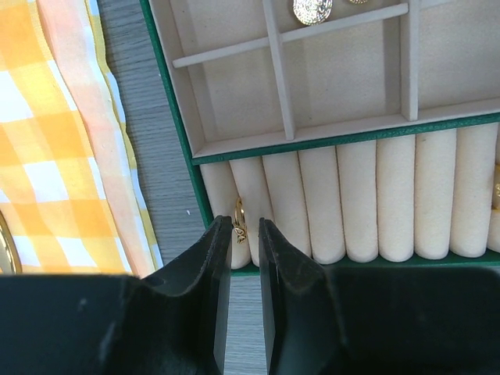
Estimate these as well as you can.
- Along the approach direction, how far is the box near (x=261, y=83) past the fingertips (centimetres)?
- 4.9 centimeters
